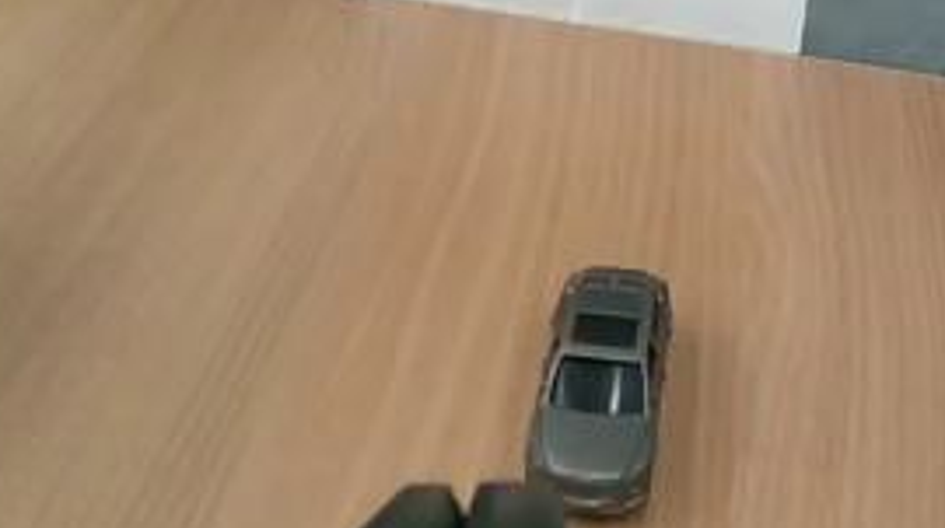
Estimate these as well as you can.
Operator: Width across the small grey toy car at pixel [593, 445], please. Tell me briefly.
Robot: About 1.0 in, judging by the image.
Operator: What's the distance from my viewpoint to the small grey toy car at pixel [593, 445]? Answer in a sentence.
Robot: I'd say 10.9 in.
